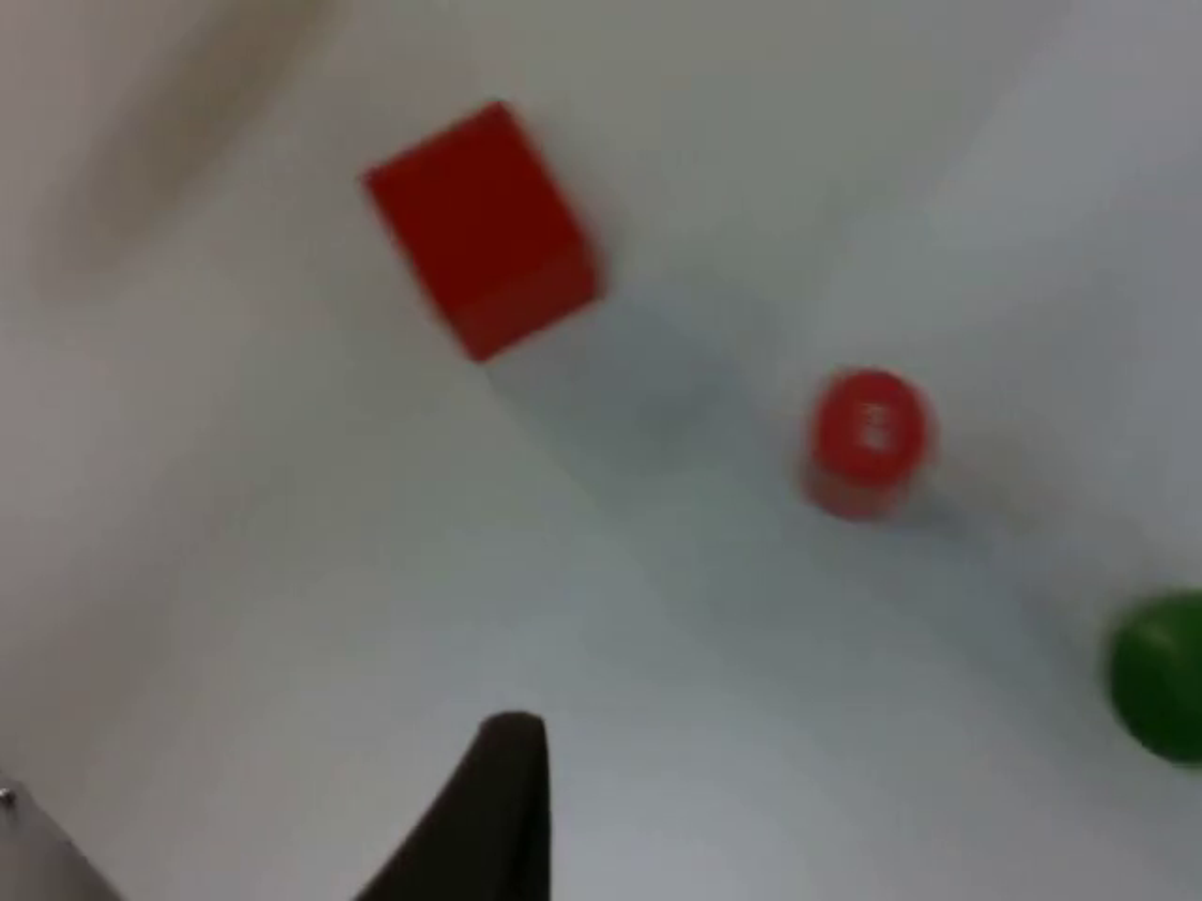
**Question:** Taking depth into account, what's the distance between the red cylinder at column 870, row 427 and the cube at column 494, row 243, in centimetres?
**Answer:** approx. 11.0 cm

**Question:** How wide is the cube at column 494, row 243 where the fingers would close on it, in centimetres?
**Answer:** approx. 4.5 cm

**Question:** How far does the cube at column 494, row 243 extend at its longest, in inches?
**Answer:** approx. 2.5 in

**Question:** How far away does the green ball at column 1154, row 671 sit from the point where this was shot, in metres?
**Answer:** approx. 0.285 m

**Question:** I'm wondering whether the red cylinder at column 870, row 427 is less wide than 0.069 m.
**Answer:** yep

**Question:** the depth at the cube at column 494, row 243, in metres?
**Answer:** approx. 0.306 m

